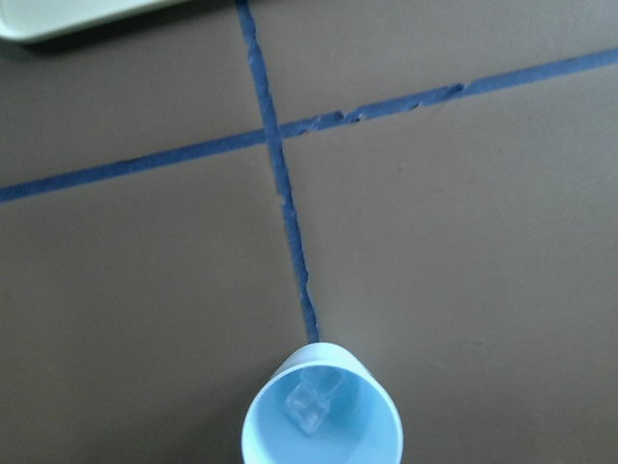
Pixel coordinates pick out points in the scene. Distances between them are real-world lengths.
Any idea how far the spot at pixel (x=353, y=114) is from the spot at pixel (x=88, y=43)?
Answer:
18.6 cm
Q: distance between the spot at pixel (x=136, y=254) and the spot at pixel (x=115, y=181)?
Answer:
5.2 cm
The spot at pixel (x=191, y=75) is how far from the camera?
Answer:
30.1 cm
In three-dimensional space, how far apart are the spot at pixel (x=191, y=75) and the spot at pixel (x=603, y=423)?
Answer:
36.0 cm
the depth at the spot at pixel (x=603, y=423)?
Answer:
29.5 cm
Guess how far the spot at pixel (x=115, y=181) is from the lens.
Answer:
30.2 cm
